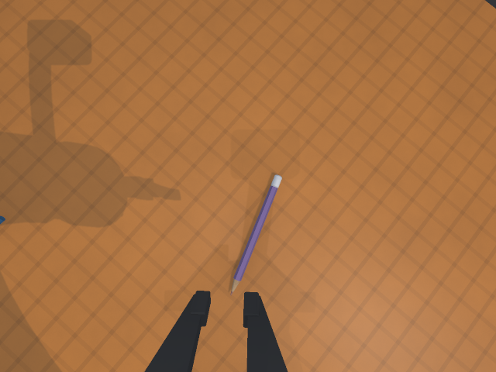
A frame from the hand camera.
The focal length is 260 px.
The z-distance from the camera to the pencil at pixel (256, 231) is 9.0 in.
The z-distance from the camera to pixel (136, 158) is 9.4 in.
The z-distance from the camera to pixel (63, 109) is 9.5 in.
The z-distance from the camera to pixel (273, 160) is 9.5 in.
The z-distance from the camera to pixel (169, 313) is 8.8 in.
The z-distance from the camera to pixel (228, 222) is 9.2 in.
